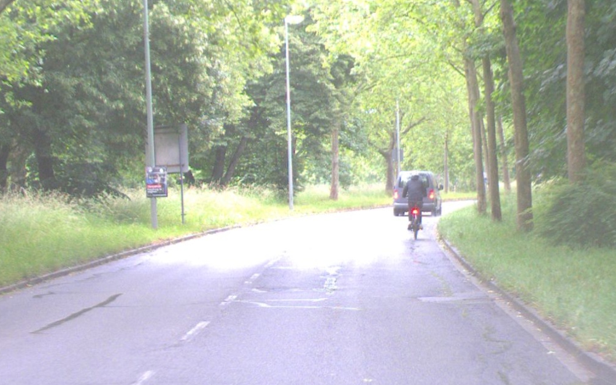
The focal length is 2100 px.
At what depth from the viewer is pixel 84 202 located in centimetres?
6609

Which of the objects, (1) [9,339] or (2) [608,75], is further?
(2) [608,75]

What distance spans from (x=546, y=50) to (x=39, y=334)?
81.7 feet

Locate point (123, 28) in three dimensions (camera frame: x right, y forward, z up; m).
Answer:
(-5.60, 64.16, 4.94)

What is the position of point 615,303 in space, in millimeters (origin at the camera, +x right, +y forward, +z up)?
(3089, 21030, -1104)

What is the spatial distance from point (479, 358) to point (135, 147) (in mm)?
46120

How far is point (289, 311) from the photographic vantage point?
25442 mm

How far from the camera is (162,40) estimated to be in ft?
216

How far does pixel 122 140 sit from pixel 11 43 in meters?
11.5

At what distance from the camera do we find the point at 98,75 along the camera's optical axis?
208ft

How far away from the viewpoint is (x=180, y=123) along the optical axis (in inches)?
2777

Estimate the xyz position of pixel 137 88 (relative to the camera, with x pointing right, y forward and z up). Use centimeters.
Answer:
(-514, 6381, 311)

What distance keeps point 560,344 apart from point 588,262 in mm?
8714

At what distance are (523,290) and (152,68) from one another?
3786cm

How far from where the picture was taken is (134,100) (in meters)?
64.4

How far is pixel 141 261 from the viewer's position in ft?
149

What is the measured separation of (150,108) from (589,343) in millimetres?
46854

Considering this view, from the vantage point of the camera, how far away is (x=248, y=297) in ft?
92.6

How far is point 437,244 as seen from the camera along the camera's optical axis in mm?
52956
